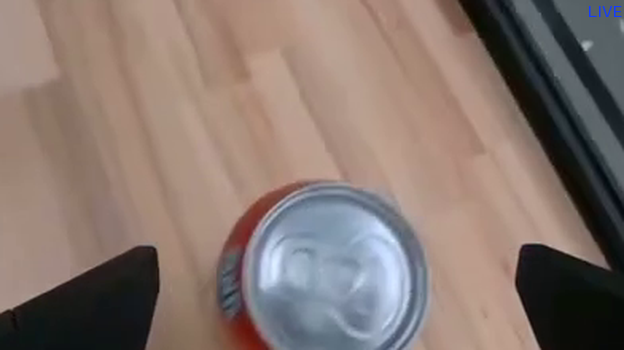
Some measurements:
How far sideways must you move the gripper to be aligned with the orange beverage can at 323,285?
Left by 0.1 inches
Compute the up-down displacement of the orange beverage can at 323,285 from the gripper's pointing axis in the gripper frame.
Down by 0.9 inches
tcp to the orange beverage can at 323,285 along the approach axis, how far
Approx. 1.0 inches
